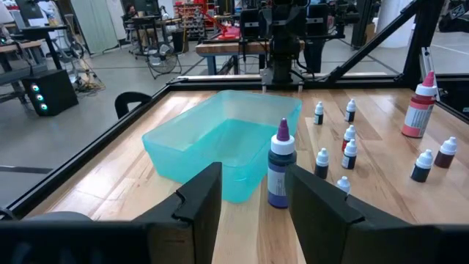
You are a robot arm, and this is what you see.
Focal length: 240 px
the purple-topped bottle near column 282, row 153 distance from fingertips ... 163 mm
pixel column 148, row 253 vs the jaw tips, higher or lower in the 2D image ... lower
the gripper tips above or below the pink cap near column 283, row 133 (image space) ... below
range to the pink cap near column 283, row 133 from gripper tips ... 165 mm
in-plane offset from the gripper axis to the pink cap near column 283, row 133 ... 43 mm to the right, 35 mm down
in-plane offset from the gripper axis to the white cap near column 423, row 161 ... 251 mm to the right, 92 mm down
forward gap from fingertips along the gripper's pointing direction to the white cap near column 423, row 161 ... 199 mm
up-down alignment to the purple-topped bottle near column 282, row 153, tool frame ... 56 mm down
